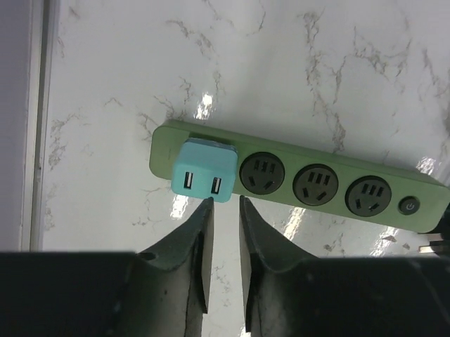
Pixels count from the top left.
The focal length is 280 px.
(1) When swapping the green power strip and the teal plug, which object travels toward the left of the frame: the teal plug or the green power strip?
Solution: The green power strip.
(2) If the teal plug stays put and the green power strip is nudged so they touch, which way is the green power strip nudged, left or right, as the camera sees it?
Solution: Left.
